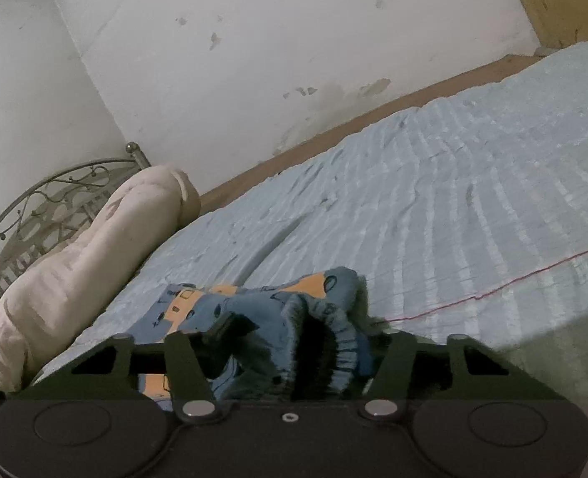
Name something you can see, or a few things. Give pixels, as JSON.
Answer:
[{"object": "pants", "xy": [254, 307]}]

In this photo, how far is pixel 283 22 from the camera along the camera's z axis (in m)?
1.175

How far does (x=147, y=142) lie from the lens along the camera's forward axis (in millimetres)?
1818

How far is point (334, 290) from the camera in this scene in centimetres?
16.1

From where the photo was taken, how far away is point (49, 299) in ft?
1.681

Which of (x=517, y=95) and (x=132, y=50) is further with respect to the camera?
(x=132, y=50)

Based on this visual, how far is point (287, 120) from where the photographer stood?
57.27 inches

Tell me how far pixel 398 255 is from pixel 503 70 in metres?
0.954

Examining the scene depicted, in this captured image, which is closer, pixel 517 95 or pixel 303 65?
pixel 517 95

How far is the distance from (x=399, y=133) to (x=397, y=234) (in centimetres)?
24.3

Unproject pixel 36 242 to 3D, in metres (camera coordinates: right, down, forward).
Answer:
(-1.354, 0.014, 1.223)

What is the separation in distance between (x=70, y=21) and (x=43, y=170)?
1275mm

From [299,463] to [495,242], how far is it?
16.0cm

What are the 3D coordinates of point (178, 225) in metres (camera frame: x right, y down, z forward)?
(-0.404, -0.050, 1.040)

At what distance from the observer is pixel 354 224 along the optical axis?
0.272 metres

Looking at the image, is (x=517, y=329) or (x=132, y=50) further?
(x=132, y=50)

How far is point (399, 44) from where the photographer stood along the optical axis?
107.5cm

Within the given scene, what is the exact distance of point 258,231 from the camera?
421mm
